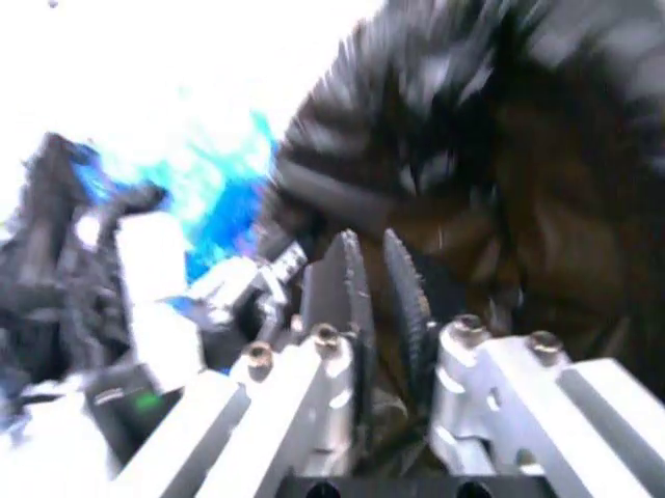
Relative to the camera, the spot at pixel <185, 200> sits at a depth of 59.1 centimetres.
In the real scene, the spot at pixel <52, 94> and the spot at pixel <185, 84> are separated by 63.9 centimetres, point to point.
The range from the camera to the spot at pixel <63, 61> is 96.9 centimetres.
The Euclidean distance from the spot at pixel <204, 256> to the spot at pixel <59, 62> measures 77.9 centimetres.
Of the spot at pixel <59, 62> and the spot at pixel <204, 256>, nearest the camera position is the spot at pixel <204, 256>.
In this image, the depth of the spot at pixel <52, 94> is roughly 96.0 centimetres.
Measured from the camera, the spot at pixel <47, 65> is 94.8 centimetres away.
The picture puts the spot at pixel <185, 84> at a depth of 62.0 centimetres.
